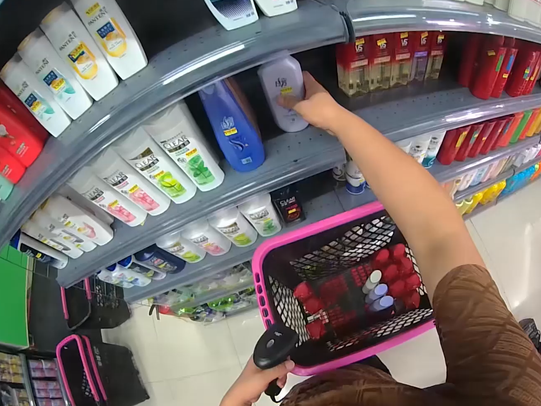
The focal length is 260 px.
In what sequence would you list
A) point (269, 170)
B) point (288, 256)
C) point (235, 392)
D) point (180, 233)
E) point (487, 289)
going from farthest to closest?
1. point (288, 256)
2. point (180, 233)
3. point (269, 170)
4. point (235, 392)
5. point (487, 289)

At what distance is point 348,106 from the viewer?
1.875 ft

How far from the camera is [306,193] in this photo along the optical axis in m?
0.840

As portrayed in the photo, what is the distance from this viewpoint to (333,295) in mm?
986

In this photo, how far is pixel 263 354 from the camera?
1.260 ft

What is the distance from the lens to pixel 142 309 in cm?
162.2

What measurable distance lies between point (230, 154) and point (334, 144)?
0.214 m

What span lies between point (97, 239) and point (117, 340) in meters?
1.639

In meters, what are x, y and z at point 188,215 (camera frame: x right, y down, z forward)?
(-0.179, 0.024, 0.535)

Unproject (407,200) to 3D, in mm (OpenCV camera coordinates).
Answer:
(186, -8, 312)

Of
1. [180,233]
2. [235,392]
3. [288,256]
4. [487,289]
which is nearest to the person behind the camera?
[487,289]

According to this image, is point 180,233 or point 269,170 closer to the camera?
point 269,170

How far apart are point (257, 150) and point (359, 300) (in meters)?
0.758

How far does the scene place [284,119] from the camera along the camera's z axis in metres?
0.523

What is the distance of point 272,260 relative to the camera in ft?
2.413

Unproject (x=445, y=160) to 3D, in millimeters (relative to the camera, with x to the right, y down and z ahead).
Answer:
(639, -178, 773)

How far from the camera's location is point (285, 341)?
0.397 meters

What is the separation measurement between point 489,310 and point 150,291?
1031 millimetres

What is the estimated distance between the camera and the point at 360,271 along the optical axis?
1.003 meters

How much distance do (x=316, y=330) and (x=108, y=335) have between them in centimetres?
186.9

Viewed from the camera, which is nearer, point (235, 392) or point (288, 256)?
point (235, 392)

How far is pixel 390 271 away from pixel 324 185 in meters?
0.381

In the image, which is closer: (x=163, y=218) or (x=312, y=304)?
(x=163, y=218)
